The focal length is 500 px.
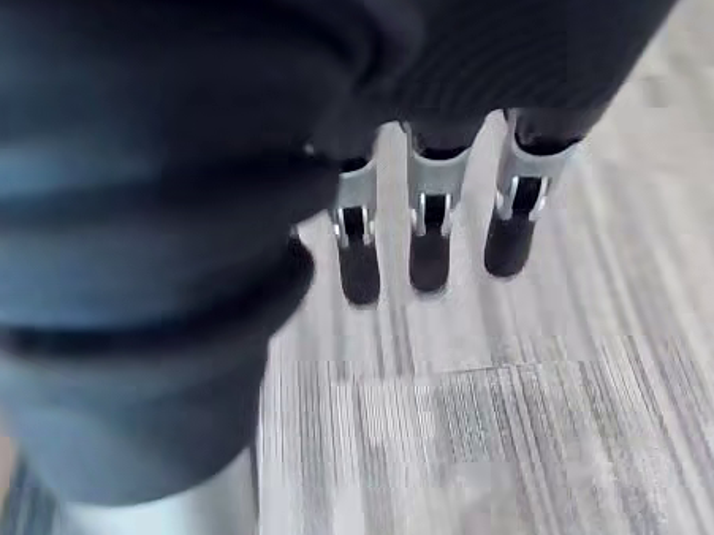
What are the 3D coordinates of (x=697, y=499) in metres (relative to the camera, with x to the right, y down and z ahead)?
(0.355, 0.242, 0.507)

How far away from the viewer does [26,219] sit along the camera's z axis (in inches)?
2.43

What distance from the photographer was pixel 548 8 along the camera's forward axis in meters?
0.075

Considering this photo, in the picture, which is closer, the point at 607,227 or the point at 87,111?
the point at 87,111

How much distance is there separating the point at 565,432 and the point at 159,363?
562 millimetres

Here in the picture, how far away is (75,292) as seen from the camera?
0.068 metres

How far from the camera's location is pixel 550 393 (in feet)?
1.892

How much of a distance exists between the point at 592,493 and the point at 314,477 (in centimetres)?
30.1

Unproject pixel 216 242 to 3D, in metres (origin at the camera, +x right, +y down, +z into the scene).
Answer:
(-0.020, -0.003, 0.071)

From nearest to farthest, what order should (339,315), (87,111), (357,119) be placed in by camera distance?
(87,111), (357,119), (339,315)

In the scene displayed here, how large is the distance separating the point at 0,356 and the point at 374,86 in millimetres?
75

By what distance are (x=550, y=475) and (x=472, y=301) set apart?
227 millimetres

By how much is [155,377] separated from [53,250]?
33 mm

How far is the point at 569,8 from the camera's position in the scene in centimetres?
7.5

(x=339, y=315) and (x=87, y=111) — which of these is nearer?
(x=87, y=111)

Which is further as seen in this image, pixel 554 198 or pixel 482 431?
pixel 554 198

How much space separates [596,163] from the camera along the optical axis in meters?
0.751

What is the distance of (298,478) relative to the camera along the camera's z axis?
21.32 inches

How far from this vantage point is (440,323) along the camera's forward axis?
2.078ft

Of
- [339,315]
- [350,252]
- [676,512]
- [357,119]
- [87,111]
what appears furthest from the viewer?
[339,315]

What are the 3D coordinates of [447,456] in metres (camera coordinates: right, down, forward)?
(0.102, 0.213, 0.544)

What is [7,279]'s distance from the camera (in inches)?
2.61

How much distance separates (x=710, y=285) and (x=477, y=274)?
28.0 cm
